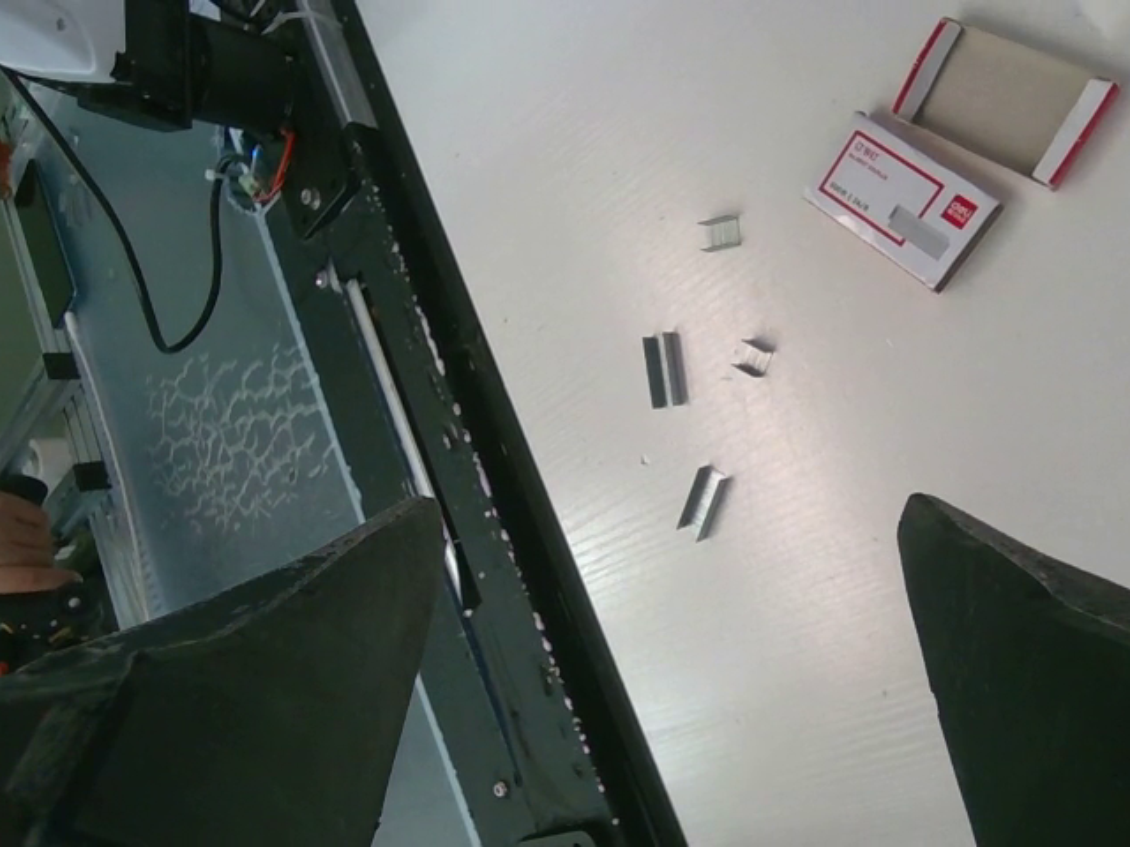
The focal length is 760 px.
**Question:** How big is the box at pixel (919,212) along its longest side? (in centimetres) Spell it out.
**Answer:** six centimetres

